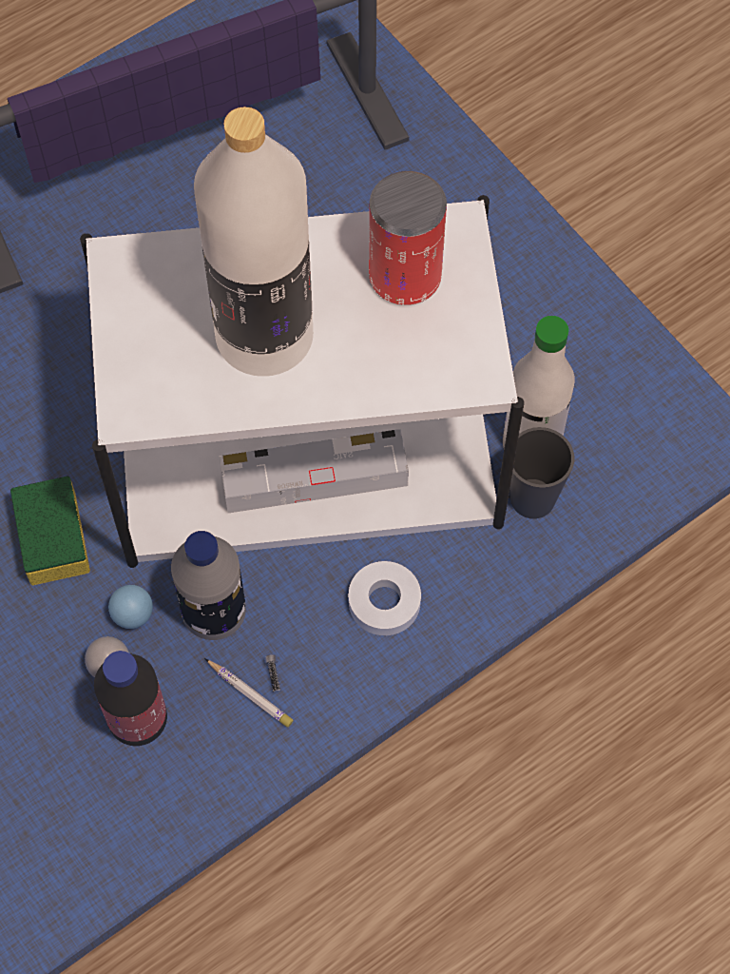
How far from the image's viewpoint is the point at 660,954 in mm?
2489

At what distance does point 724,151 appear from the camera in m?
3.04

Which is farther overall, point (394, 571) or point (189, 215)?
point (189, 215)

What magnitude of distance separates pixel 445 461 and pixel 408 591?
0.485 feet

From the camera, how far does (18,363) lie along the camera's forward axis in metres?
1.95

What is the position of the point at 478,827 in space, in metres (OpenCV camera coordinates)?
(0.157, 0.470, 2.563)

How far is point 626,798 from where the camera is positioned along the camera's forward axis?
2580 millimetres

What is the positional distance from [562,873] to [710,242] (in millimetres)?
1058

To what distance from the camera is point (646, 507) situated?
1.88 meters

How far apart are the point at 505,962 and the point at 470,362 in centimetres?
112.6

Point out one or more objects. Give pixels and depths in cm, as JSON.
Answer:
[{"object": "bottle", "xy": [256, 247], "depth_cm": 145.2}, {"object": "can", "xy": [406, 237], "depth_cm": 156.6}]

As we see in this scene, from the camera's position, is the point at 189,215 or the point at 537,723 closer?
the point at 189,215

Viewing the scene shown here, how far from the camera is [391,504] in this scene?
185.9cm

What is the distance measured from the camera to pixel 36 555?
1810mm

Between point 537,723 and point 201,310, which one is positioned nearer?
point 201,310

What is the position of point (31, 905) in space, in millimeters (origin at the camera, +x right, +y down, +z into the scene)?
(-307, 384, 1704)

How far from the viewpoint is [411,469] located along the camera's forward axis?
6.154 feet

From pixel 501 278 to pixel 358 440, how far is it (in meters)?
0.28
